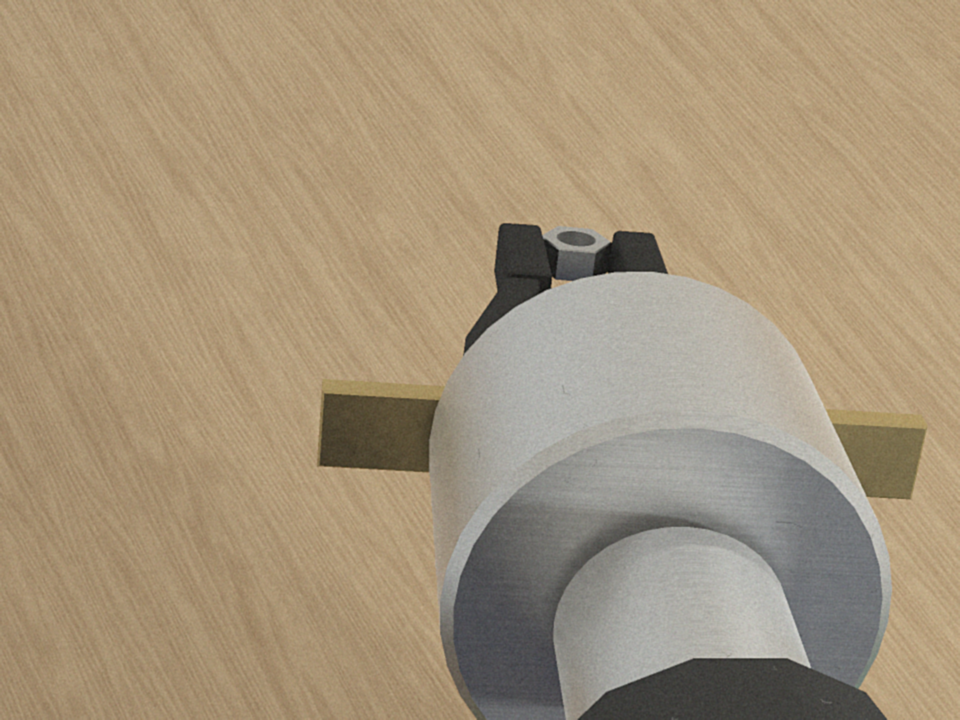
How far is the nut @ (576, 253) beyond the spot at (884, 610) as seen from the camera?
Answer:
5.5 inches
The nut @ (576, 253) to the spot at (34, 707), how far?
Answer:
55.4 inches
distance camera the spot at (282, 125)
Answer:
89.7 inches
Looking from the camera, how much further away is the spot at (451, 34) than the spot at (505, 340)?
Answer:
79.9 inches
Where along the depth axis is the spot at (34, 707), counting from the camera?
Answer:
69.8 inches
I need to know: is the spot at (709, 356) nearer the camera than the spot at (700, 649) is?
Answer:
No
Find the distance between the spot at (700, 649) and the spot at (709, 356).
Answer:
2.7 inches
